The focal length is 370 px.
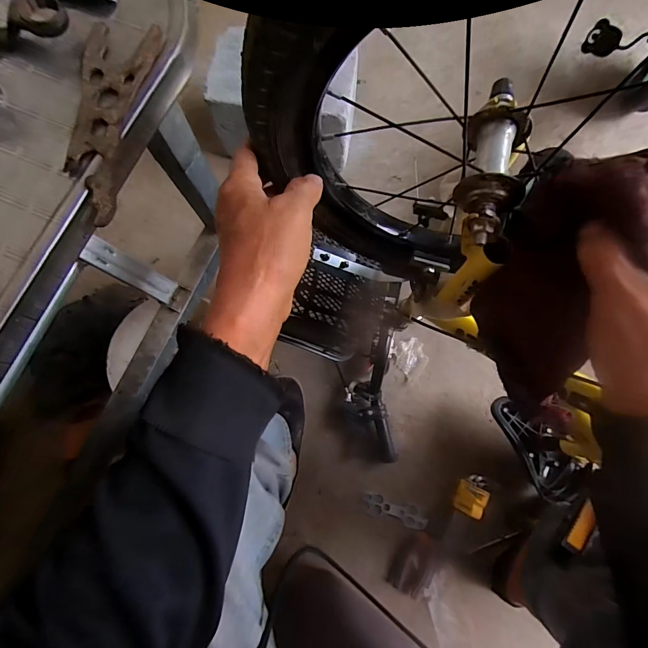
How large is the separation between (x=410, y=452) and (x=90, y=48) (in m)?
0.73

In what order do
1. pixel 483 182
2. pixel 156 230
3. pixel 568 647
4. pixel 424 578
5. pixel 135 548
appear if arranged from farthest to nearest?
pixel 156 230 > pixel 424 578 > pixel 568 647 > pixel 483 182 > pixel 135 548

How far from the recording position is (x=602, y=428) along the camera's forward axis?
251 millimetres

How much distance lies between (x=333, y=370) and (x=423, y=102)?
0.68 m

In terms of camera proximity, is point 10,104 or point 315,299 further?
point 315,299

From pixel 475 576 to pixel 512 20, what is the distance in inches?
49.22

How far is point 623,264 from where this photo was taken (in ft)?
0.62

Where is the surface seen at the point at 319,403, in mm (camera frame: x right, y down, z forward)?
(-9, 157, 729)

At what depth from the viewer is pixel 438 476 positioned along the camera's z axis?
719mm

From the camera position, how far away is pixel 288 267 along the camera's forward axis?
22.5 centimetres

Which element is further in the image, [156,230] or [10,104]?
[156,230]

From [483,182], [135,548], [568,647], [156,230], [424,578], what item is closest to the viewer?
[135,548]

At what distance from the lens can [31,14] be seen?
23.9 centimetres

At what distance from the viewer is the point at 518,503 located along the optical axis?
67.3 cm

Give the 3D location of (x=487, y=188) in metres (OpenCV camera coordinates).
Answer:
(0.102, -0.085, 0.231)

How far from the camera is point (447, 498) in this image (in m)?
0.71

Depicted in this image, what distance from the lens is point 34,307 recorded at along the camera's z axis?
0.23m

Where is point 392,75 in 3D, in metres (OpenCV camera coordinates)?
(0.165, -0.601, 0.894)

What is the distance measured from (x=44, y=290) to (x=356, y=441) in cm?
58.9

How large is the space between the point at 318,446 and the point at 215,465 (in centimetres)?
52.6

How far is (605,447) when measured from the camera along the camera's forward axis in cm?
24.9

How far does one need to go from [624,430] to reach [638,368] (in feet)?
0.26

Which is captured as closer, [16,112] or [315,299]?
[16,112]
